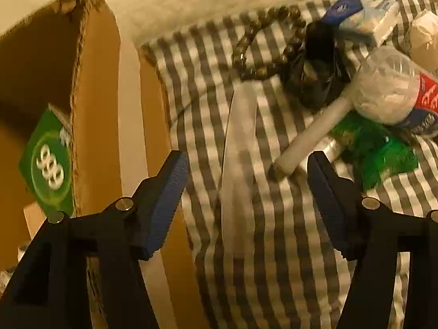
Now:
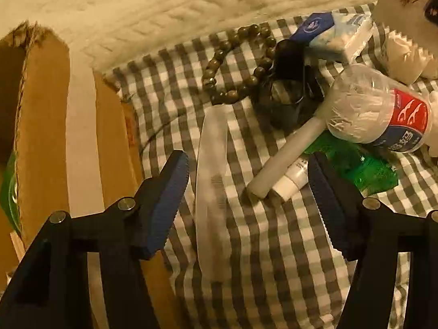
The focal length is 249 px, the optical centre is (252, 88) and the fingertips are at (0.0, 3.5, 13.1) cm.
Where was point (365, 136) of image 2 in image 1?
[389, 118]
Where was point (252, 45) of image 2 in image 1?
[281, 25]
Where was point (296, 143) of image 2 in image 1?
[323, 122]
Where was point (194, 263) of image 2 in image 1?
[216, 239]
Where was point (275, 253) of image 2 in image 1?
[299, 229]
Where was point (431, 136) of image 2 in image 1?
out of view
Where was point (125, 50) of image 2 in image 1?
[154, 26]
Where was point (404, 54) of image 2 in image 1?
[427, 42]
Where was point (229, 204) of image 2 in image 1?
[255, 180]
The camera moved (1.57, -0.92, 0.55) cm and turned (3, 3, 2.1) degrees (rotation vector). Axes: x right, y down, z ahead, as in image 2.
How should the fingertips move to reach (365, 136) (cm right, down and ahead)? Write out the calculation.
In image 1: (389, 118)
Lens distortion: too large to triangulate
Depth ≈ 18.2 cm
Right of the camera ≈ 9.0 cm
Down from the camera ≈ 3.8 cm
From the fingertips = (right, down, depth) - fingertips = (9.0, 3.8, 18.2) - (0.0, 3.5, 13.1) = (9.0, 0.3, 5.1) cm
Between the fingers? no
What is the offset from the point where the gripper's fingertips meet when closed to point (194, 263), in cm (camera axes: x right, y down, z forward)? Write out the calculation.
In image 1: (216, 239)
Lens distortion: too large to triangulate
Depth ≈ 18.2 cm
Right of the camera ≈ -5.3 cm
Down from the camera ≈ 16.0 cm
From the fingertips = (right, down, depth) - fingertips = (-5.3, 16.0, 18.2) - (0.0, 3.5, 13.1) = (-5.3, 12.5, 5.1) cm
Between the fingers? no
